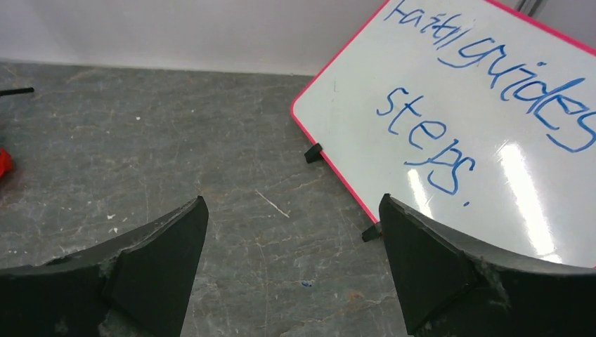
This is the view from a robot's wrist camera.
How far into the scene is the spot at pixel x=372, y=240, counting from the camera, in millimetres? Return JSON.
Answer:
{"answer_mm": 415}
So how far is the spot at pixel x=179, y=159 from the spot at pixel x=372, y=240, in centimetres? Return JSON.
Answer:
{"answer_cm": 32.6}
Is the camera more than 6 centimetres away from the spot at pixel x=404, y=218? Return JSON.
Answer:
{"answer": true}
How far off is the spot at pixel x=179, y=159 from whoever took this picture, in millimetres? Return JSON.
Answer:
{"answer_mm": 496}
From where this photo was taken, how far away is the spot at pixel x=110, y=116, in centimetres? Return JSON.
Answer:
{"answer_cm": 55.7}
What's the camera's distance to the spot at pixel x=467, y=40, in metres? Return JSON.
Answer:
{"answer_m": 0.388}
